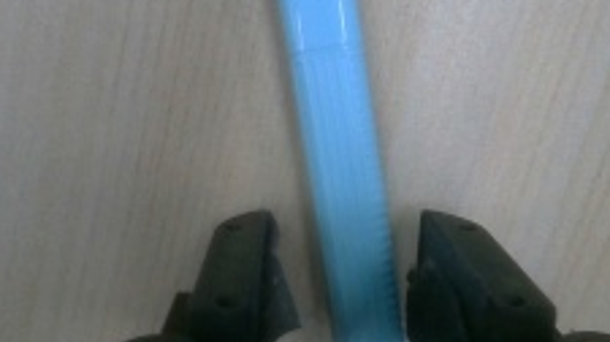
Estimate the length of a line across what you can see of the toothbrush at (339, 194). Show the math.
Physical size ≈ 1.2 cm
Endpoints: (315, 199), (382, 188)
Size in pixels = √((382 - 315)² + (199 - 188)²) = 68 px
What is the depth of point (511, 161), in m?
0.113
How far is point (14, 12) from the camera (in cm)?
10.1
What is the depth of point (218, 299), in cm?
7.4
